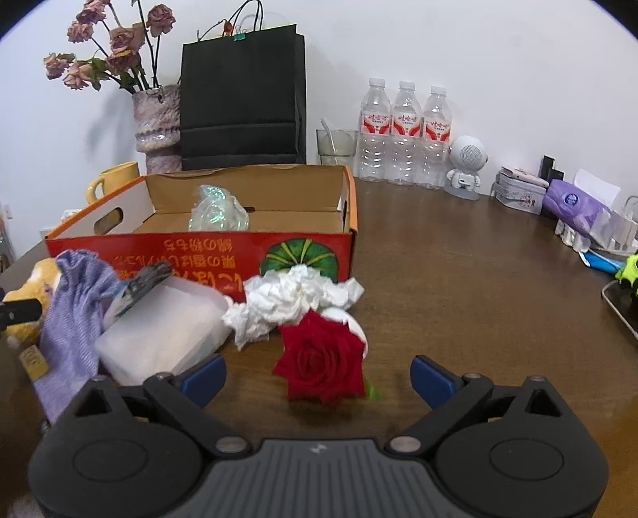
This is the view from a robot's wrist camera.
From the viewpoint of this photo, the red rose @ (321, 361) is sixteen centimetres away.
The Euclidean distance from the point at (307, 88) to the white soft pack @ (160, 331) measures fifty-nine centimetres.
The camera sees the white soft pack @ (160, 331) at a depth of seventeen centimetres.
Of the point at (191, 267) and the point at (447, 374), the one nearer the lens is the point at (447, 374).
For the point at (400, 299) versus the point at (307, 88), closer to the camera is the point at (400, 299).
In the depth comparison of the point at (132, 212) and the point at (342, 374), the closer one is the point at (342, 374).
